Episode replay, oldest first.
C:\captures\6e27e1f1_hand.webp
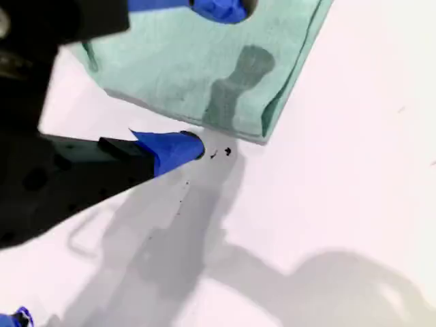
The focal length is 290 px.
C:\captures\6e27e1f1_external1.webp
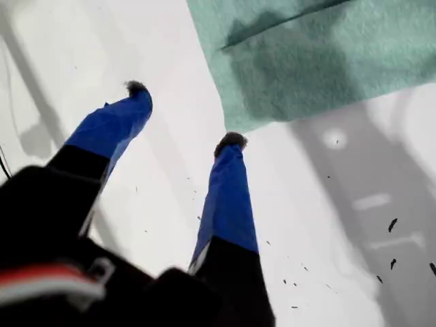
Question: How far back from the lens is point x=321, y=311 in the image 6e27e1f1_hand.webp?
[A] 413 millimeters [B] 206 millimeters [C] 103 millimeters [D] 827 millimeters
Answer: [C] 103 millimeters

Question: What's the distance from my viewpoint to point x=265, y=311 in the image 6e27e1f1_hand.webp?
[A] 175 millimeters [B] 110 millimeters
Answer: [B] 110 millimeters

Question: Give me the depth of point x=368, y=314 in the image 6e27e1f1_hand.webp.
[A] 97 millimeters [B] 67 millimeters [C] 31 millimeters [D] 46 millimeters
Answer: [A] 97 millimeters

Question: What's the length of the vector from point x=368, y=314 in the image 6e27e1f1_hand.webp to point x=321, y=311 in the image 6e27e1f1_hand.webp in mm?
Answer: 15 millimeters

